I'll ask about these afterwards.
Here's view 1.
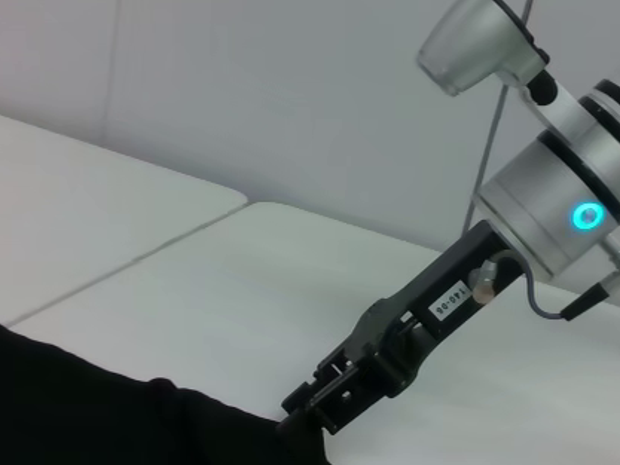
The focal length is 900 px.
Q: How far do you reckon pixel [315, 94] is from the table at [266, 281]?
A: 24.3 centimeters
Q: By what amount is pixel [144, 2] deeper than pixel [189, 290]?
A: 24.8 centimeters
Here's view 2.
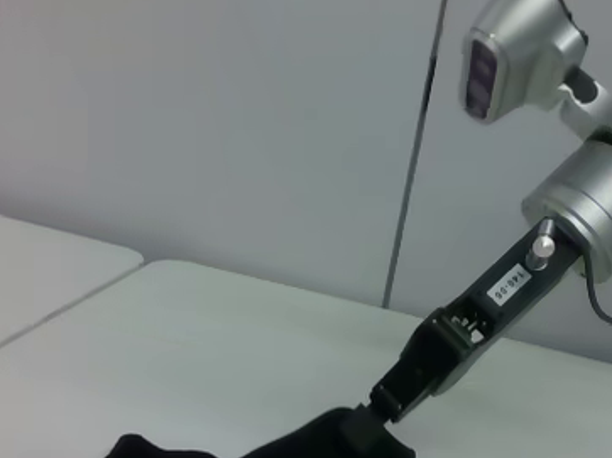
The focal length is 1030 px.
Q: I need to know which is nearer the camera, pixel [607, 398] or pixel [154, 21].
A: Pixel [607, 398]
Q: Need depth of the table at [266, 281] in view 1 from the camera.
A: 69.1 centimeters
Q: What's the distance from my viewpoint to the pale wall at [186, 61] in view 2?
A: 85.9 centimeters
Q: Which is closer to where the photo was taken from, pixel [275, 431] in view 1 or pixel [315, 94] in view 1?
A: Pixel [275, 431] in view 1
